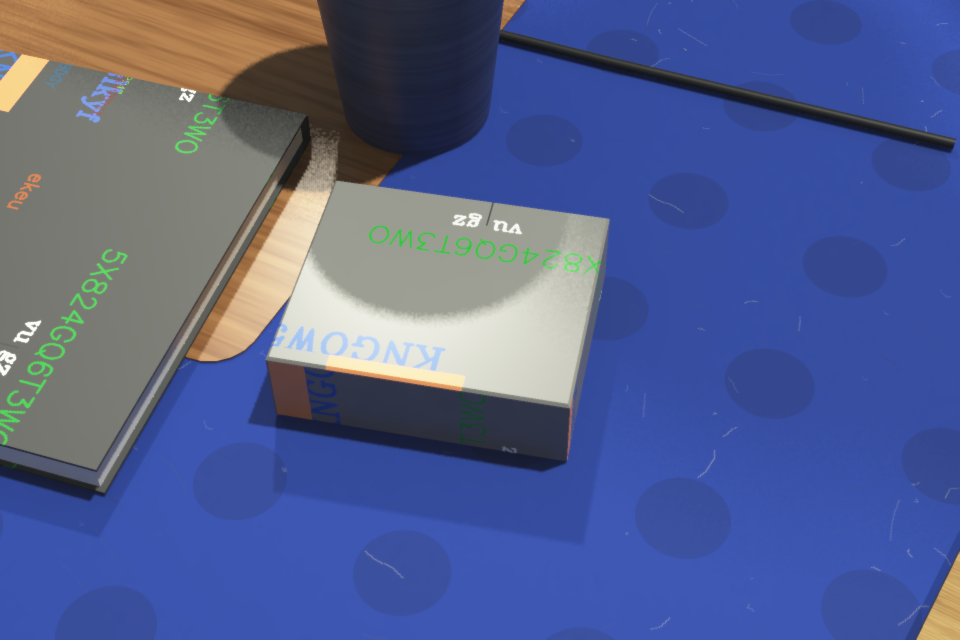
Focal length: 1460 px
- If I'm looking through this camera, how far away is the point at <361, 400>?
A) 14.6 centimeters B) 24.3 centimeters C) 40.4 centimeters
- C
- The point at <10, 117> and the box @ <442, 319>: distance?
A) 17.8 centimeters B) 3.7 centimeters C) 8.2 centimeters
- A
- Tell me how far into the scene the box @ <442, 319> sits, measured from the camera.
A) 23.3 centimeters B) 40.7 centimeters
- B
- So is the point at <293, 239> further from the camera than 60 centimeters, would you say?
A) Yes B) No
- B
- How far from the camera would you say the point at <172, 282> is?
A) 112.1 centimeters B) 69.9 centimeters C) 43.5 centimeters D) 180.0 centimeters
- C
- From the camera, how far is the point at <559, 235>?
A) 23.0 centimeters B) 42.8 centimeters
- B
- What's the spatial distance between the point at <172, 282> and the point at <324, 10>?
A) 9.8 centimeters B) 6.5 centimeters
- A
